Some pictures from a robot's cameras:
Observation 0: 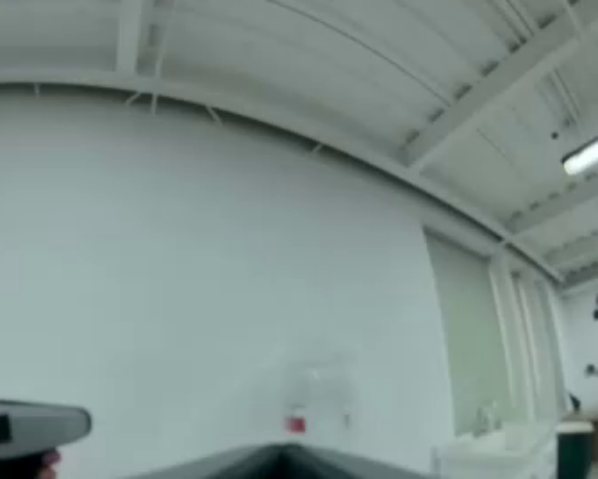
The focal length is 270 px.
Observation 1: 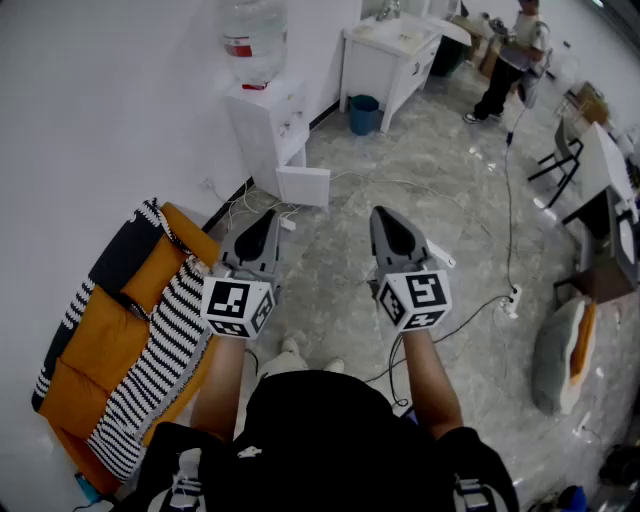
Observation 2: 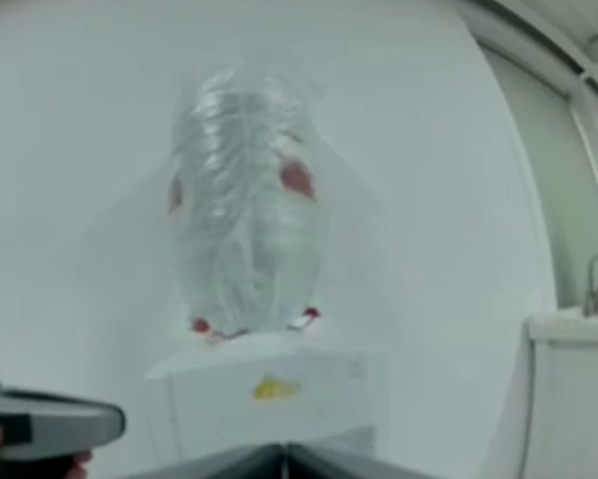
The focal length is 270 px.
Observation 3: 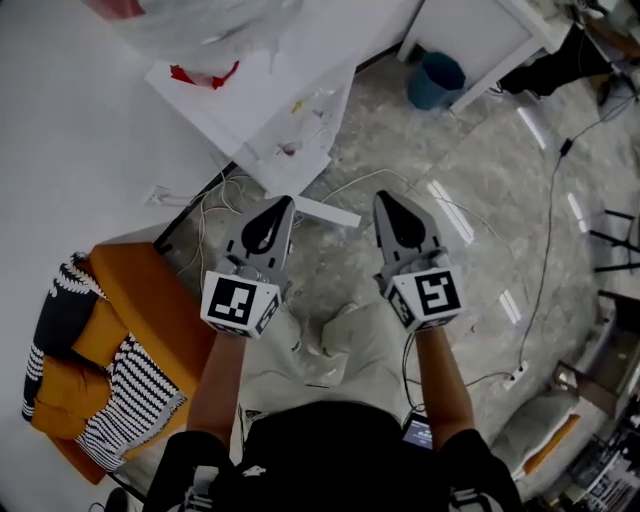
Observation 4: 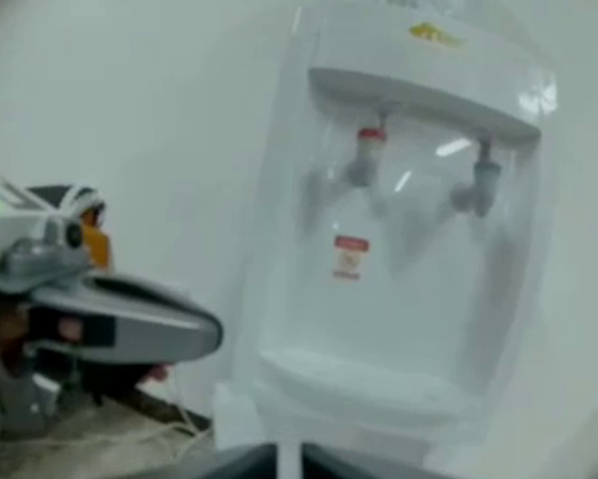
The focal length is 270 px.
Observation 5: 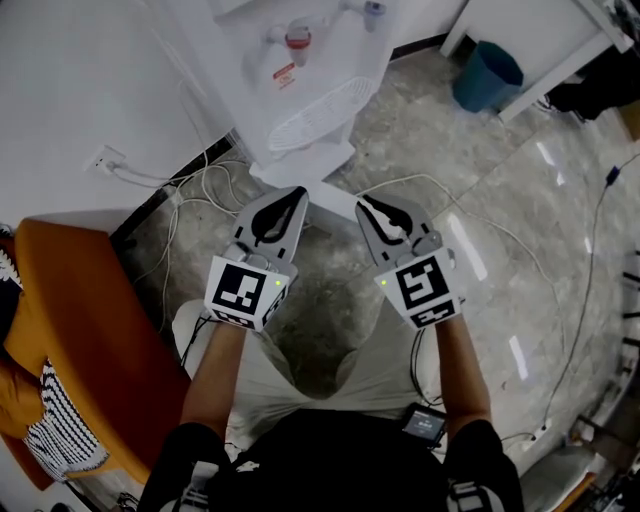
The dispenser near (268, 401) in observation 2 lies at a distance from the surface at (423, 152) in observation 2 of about 0.85 meters.
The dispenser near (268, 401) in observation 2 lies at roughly 0.26 meters from the camera.
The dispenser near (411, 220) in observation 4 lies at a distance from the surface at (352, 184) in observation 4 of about 0.07 meters.
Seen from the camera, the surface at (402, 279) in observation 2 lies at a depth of 0.68 meters.
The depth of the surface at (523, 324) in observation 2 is 0.76 meters.
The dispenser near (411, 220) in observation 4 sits 0.28 meters from the camera.
